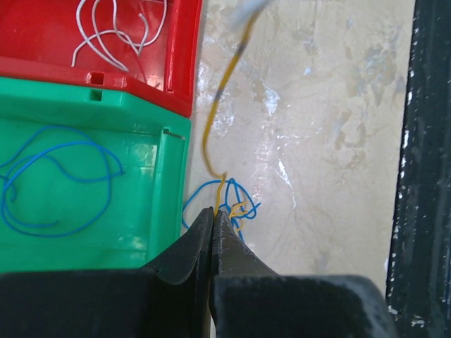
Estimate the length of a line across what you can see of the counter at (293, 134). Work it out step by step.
Physical span ≈ 18.9 cm
Edge pixels: (213, 126), (400, 145)
Span in pixels = √((400 − 213)² + (145 − 126)²) = 188 px
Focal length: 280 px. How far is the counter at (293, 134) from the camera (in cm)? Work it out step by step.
Distance = focal length × physical span / span in pixels = 280 × 18.9 / 188 = 28.1 cm
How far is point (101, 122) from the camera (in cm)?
20.5
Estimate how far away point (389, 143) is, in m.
0.274
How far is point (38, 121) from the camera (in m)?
0.217
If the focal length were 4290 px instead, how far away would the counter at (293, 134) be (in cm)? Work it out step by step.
Distance = focal length × physical span / span in pixels = 4290 × 18.9 / 188 = 431.3 cm
